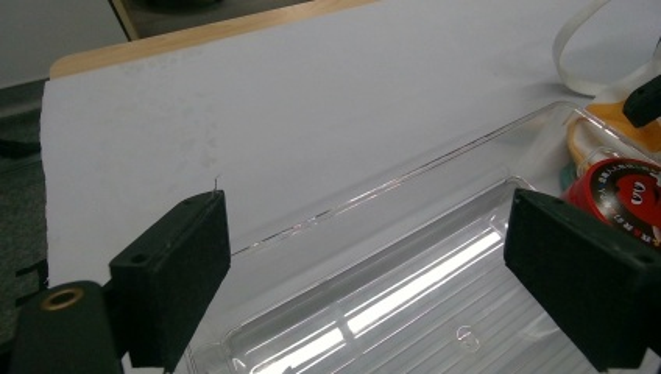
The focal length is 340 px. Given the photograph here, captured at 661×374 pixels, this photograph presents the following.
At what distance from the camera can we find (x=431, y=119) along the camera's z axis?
31.9 centimetres

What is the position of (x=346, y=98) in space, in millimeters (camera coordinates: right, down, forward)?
(16, -87, 335)

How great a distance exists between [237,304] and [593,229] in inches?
7.53

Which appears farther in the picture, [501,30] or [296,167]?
[501,30]

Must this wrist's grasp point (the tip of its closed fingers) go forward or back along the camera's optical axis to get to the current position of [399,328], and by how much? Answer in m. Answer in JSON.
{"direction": "forward", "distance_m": 0.090}

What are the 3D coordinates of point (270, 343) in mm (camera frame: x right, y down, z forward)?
(-35, 92, 197)

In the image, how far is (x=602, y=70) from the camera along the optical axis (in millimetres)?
373

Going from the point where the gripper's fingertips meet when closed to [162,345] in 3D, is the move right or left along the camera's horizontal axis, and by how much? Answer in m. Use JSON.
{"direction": "left", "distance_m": 0.042}

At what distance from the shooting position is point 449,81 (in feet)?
1.167

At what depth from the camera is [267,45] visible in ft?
1.279

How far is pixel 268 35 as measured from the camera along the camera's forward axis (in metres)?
0.403

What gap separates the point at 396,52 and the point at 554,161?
0.671 ft

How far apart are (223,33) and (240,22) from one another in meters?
0.033

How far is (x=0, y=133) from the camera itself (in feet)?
3.652

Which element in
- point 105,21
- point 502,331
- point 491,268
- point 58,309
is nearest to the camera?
point 58,309

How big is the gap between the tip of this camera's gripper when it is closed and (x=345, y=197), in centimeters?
14.9

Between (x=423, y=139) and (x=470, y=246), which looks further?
(x=423, y=139)

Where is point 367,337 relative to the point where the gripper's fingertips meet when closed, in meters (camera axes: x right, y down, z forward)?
(0.012, 0.082, 0.086)

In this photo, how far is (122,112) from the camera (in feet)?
1.040

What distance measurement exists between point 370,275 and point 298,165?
10.9 cm

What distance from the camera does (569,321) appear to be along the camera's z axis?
74mm

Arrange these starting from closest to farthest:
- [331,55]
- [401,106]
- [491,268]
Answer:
[491,268] < [401,106] < [331,55]

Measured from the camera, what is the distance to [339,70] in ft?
1.193

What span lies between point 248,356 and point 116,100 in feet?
0.911

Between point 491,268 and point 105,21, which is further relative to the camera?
point 105,21

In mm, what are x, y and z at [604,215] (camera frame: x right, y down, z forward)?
(132, 14, 162)
